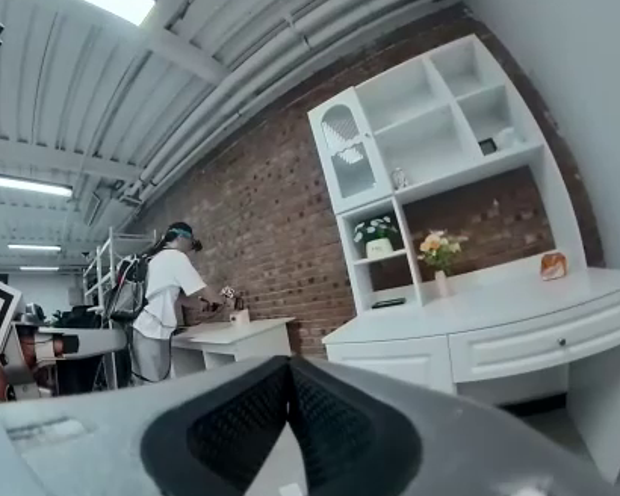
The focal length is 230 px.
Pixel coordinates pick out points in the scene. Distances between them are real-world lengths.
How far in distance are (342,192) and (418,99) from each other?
75.8 centimetres

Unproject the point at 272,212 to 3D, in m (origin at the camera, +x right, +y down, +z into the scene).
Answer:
(-0.286, -0.276, 1.739)

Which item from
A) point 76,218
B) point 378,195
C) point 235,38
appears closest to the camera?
point 378,195

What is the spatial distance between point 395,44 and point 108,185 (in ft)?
12.92

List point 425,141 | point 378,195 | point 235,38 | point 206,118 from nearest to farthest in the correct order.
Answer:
1. point 378,195
2. point 425,141
3. point 235,38
4. point 206,118

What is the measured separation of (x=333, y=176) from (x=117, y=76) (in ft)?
6.82

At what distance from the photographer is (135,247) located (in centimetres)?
256.3

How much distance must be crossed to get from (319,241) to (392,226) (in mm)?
568

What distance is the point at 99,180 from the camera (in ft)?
8.07

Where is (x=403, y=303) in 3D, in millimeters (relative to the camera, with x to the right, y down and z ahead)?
(436, 258, 1027)

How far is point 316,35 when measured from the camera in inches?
48.89

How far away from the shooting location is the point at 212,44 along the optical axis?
1389 mm

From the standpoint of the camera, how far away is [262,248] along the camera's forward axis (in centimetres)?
178.0

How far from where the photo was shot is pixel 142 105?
1696 mm

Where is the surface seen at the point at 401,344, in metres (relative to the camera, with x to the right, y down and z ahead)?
(0.267, 0.277, 0.619)

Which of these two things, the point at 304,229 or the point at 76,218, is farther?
the point at 76,218

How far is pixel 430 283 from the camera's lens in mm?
1118

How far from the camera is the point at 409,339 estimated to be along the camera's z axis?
60.8 centimetres

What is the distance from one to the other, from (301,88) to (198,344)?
6.745 ft

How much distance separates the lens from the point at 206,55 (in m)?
1.45

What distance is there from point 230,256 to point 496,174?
6.560 feet

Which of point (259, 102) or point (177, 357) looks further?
point (259, 102)
